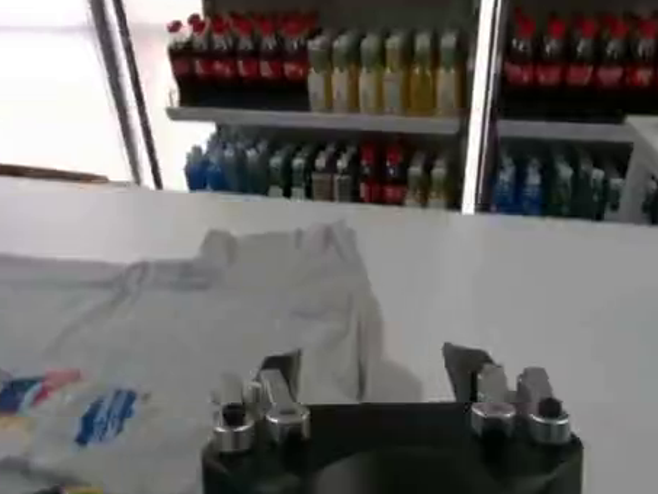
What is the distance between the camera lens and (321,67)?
1.35m

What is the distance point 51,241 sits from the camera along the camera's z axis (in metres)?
0.61

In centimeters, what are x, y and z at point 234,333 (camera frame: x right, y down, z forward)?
(-8.3, 7.7, 43.4)

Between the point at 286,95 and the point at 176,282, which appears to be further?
the point at 286,95

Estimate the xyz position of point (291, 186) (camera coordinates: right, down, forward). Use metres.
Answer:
(-0.116, -0.189, 1.540)

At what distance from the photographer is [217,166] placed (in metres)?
1.56

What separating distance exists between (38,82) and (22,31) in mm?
219

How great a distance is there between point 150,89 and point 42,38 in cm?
55.1

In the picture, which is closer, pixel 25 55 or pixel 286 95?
pixel 286 95

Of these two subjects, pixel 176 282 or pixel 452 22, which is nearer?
pixel 176 282

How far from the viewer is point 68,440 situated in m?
0.34

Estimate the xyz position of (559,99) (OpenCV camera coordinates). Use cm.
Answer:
(60.4, -38.5, 122.0)

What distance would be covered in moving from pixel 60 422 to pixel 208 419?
0.11m

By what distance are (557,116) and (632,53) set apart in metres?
0.22

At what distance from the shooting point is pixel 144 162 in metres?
2.40

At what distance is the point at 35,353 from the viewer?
42.4 cm

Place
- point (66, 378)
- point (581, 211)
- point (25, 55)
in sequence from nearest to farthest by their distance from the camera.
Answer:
point (66, 378) → point (581, 211) → point (25, 55)

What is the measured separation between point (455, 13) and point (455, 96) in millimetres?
395

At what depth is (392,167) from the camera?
139.1 cm

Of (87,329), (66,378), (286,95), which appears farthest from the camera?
(286,95)

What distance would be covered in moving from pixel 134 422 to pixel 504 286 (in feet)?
1.15

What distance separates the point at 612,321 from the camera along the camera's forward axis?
1.368ft

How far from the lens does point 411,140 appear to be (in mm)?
1521
